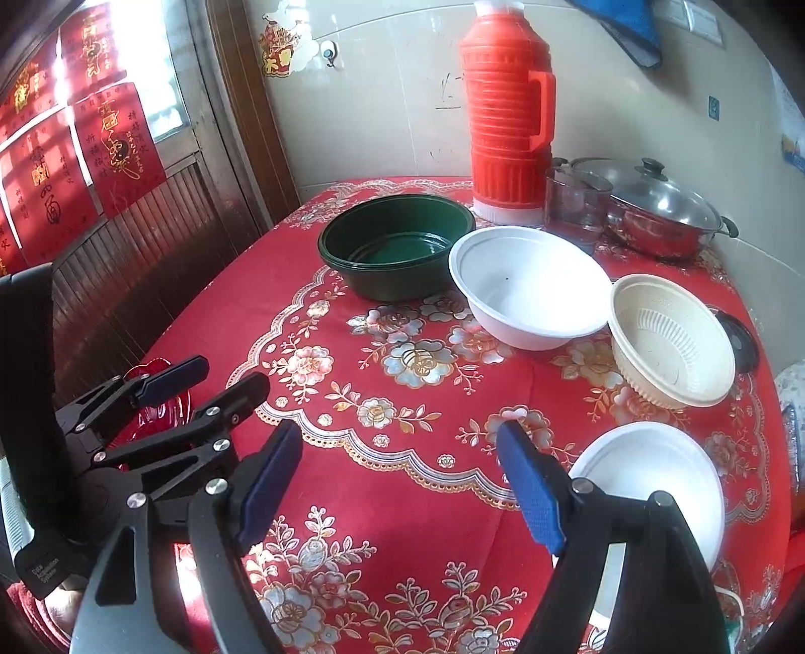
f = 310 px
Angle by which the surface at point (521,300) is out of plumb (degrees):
81
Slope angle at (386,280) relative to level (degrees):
69
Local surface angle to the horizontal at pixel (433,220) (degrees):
80
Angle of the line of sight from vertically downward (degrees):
46
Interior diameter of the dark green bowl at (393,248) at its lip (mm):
164
